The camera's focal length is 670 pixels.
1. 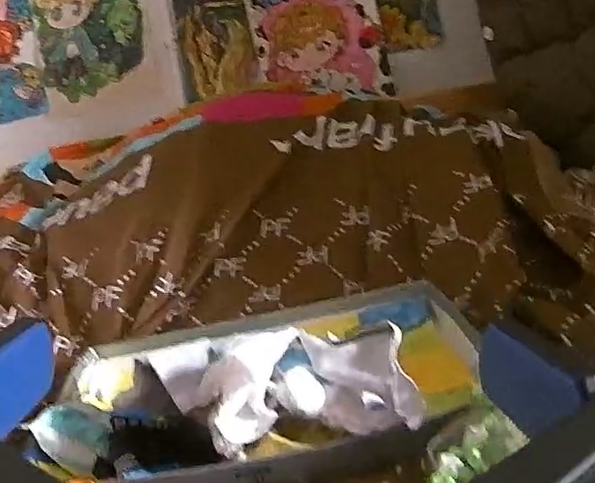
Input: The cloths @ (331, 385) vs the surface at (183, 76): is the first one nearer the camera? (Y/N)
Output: Y.
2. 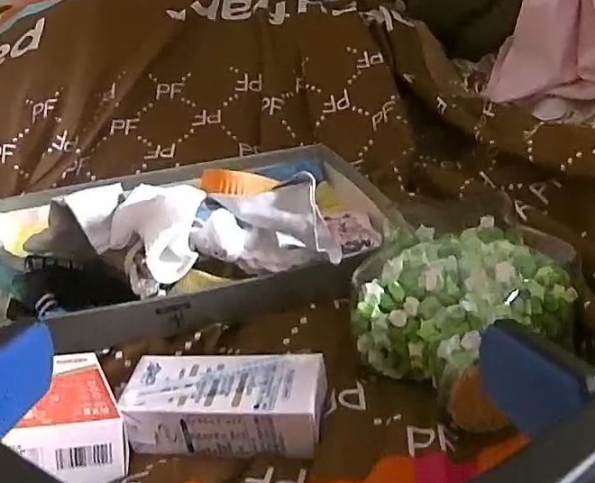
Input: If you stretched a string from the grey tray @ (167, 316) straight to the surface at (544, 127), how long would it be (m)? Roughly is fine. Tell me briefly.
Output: About 0.34 metres apart.
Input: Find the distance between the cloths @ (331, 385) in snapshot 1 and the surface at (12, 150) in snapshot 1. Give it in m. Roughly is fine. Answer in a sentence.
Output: I'd say 1.21 metres.
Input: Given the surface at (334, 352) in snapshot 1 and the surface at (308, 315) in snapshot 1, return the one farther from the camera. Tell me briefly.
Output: Farther: the surface at (308, 315) in snapshot 1
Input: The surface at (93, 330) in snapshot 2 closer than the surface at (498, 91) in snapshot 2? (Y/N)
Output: Y.
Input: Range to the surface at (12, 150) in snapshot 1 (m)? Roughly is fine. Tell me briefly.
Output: Roughly 1.39 metres from the viewpoint.
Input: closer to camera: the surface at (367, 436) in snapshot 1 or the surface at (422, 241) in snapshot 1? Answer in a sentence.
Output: It looks like the surface at (367, 436) in snapshot 1 is nearer.
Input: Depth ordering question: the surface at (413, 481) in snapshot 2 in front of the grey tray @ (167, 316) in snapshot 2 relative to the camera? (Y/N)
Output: Y.
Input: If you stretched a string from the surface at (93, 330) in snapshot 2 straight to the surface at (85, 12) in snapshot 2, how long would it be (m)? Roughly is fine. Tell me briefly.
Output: 0.58 metres or so.
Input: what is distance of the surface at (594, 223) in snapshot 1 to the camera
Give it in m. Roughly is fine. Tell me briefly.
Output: Maybe 0.60 metres.
